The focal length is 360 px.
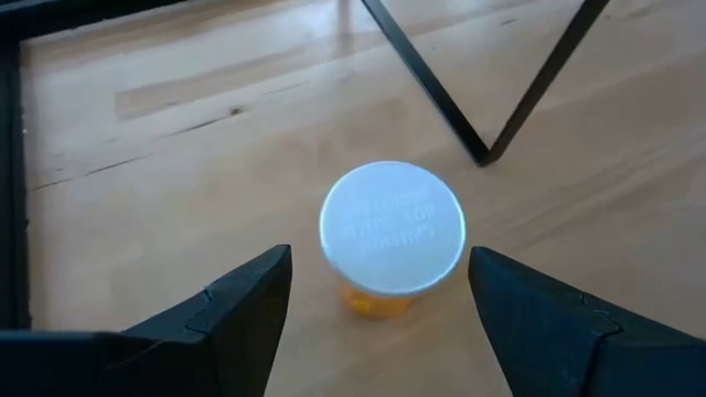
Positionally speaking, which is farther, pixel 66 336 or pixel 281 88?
pixel 281 88

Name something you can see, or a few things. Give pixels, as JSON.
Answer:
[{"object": "upright orange medicine bottle", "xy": [375, 300]}]

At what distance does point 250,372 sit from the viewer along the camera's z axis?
0.074 metres

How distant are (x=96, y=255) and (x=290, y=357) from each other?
104mm

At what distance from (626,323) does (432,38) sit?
0.716 feet

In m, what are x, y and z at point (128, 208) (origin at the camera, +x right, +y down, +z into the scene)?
(-0.113, 0.004, 0.177)

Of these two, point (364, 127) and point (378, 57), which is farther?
point (378, 57)

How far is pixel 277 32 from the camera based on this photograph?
23.5cm

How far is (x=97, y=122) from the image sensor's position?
19.9 cm

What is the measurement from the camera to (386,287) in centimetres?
10.1

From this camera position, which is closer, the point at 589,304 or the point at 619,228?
the point at 589,304

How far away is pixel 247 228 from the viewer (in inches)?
6.84

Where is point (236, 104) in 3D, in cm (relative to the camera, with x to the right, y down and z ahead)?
(-6.9, -5.7, 20.8)

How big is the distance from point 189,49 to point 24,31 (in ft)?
0.358

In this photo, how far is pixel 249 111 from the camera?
0.674 feet

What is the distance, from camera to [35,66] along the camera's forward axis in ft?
0.712

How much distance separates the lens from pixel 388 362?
0.491ft

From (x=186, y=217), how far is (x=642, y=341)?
0.578ft
